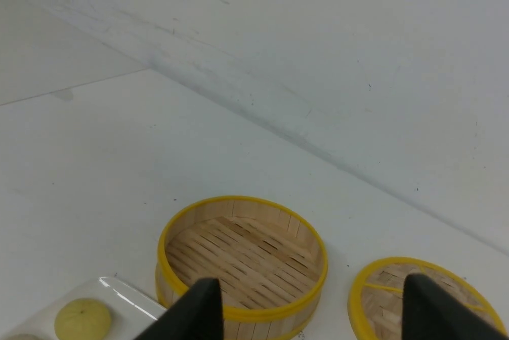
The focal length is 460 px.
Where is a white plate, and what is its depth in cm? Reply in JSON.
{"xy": [136, 310], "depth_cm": 55.7}
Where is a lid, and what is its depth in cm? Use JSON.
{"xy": [377, 288], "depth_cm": 64.3}
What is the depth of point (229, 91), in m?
1.04
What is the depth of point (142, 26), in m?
1.14
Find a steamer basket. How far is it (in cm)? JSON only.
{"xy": [235, 238], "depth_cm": 66.6}
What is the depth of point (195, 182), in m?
0.80
